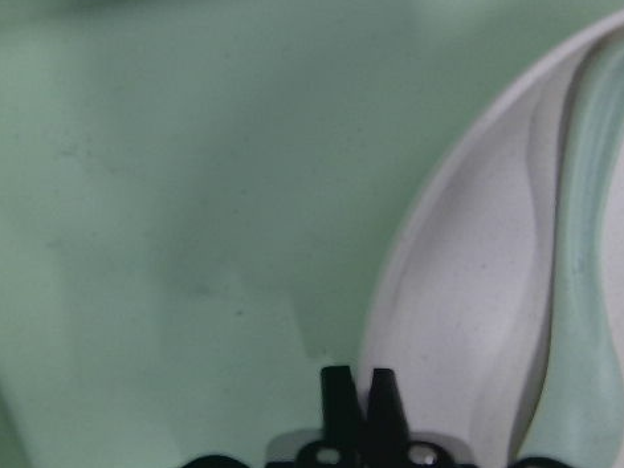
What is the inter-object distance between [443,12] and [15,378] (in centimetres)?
15.0

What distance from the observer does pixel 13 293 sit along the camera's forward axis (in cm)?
15.2

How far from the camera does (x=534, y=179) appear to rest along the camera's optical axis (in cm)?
18.0

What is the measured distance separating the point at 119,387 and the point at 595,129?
0.494 ft

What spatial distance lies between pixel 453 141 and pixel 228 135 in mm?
67

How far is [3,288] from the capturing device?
0.151 metres

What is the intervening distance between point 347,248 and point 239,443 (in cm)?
6.5

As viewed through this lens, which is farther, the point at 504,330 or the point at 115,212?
the point at 504,330

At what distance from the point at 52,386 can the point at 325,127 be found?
0.323 feet

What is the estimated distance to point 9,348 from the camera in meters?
0.155

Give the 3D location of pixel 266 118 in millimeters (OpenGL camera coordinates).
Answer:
(-12, 31, -163)

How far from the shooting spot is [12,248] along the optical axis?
0.491 ft

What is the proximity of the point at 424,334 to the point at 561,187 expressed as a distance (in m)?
0.059

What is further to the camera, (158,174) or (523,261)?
(523,261)

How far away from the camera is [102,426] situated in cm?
16.7

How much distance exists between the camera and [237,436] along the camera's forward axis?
0.182m

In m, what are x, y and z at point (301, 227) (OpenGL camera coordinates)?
(-0.003, 0.002, -0.174)

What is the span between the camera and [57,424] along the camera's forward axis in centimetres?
16.3

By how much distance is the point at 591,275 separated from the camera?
0.626ft

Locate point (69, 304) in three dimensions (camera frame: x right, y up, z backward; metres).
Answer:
(-0.061, -0.018, -0.157)

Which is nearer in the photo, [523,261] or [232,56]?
[232,56]
